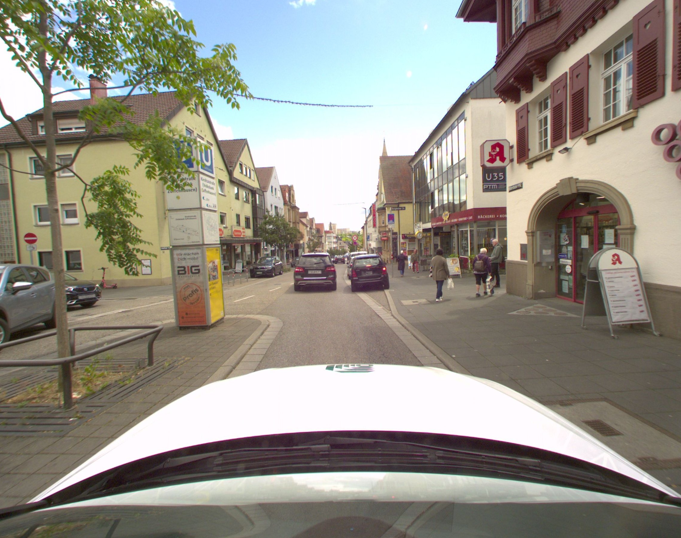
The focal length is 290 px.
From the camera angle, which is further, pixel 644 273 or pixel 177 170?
pixel 644 273

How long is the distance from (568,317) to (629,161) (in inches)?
120

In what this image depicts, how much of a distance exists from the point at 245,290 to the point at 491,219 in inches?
528

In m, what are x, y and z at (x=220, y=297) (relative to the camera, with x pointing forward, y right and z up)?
(6.79, -2.75, -0.65)

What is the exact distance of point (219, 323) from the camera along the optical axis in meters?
6.69

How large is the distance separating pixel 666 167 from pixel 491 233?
48.1 feet

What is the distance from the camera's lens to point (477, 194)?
56.8 ft

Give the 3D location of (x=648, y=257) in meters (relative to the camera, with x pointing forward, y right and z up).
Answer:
(4.77, 5.15, 0.19)

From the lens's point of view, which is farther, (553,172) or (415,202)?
(415,202)

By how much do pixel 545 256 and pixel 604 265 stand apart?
3.07 meters

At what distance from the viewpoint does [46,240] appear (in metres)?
18.0

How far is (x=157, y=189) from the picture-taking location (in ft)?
55.8

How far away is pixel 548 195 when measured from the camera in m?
7.05

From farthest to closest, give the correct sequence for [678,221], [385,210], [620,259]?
[385,210]
[620,259]
[678,221]

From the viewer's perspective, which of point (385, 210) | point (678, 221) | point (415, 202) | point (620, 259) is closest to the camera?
point (678, 221)

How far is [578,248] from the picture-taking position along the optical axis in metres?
8.42

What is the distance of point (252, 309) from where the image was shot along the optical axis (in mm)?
8365

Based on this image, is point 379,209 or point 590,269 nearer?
point 590,269

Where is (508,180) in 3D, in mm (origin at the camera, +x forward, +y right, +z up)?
(8925, 5258, 2734)

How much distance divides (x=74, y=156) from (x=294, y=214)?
53.4m

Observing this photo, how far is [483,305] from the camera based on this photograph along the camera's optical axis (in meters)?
7.56

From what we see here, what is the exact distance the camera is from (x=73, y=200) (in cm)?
1756

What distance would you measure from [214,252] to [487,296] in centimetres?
777
